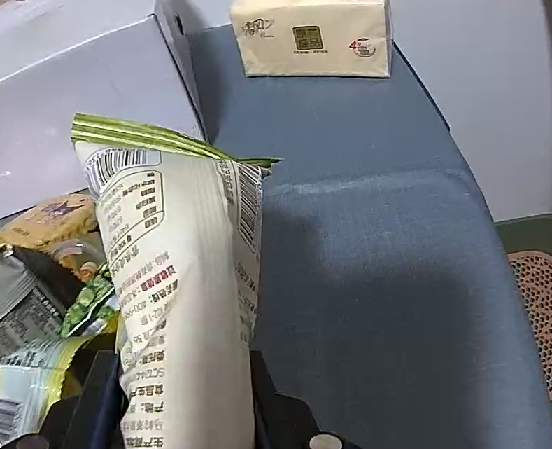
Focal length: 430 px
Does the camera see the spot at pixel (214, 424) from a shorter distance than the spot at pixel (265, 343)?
yes
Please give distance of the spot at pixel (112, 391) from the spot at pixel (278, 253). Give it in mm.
approximately 182 mm
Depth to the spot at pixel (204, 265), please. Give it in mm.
approximately 100 mm
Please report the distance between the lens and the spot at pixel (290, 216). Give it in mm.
approximately 279 mm
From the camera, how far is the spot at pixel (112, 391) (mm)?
approximately 84 mm
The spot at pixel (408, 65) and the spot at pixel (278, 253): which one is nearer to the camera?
the spot at pixel (278, 253)
